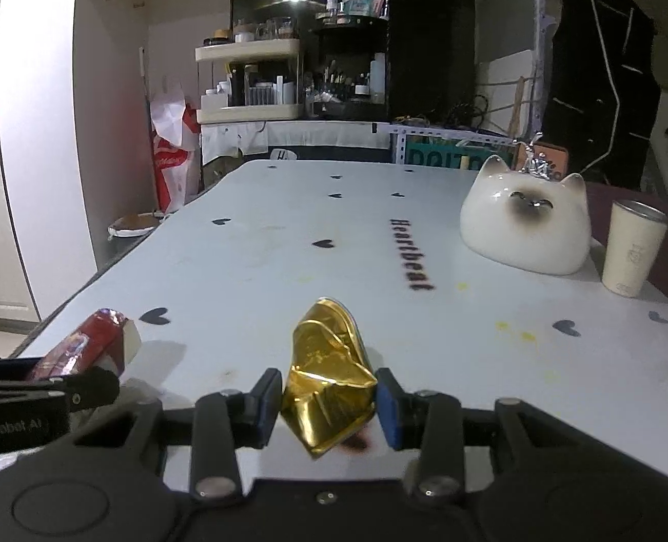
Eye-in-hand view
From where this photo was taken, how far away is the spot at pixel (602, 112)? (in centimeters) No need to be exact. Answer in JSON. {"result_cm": 85}
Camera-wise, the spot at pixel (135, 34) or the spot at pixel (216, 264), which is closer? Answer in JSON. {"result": "spot at pixel (216, 264)"}
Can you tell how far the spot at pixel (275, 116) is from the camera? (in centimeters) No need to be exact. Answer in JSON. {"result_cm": 107}
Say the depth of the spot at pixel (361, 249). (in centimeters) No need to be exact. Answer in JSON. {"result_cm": 45}
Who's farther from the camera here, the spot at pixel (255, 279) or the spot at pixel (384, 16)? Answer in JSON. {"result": "spot at pixel (384, 16)"}
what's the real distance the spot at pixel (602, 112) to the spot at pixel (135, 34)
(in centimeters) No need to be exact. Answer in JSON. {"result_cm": 168}
